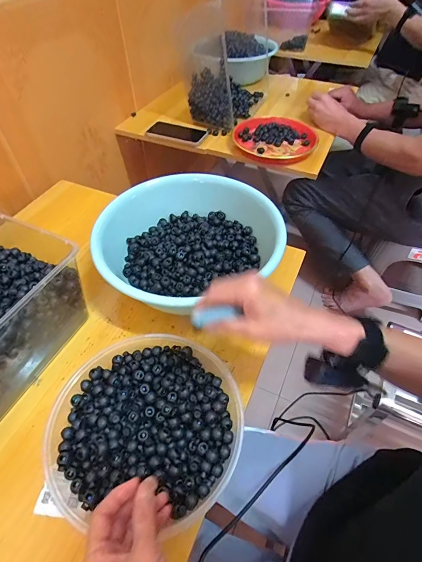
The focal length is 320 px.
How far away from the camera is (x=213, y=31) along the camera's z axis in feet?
3.200

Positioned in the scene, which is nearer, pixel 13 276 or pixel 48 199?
pixel 13 276

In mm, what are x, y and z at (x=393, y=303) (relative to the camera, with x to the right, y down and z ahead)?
(614, 75, 1091)

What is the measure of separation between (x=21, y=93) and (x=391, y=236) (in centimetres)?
98.3

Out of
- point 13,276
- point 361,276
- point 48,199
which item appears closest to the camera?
point 13,276

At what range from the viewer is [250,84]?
3.652ft

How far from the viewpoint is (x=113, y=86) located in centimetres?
87.7

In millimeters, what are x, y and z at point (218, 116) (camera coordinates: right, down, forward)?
(21, -463, 909)

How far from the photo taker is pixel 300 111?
1.166 metres

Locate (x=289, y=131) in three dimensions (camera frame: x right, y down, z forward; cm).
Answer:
(21.7, -41.0, 89.1)

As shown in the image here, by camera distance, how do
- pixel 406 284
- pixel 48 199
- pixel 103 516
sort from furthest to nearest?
pixel 406 284
pixel 48 199
pixel 103 516

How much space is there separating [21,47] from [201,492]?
32.59 inches

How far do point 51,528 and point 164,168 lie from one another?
1.051 m

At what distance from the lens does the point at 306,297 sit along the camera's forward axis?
1171 millimetres

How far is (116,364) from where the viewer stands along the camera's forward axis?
17.54 inches

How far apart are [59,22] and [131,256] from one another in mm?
557

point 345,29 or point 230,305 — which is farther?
point 345,29

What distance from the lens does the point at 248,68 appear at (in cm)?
104.5

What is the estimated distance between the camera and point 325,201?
3.275 ft

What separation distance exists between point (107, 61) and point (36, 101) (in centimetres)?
23.9

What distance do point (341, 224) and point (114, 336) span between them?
79.3 cm

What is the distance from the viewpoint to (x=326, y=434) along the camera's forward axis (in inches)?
33.70

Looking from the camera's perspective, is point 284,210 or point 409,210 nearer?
point 409,210
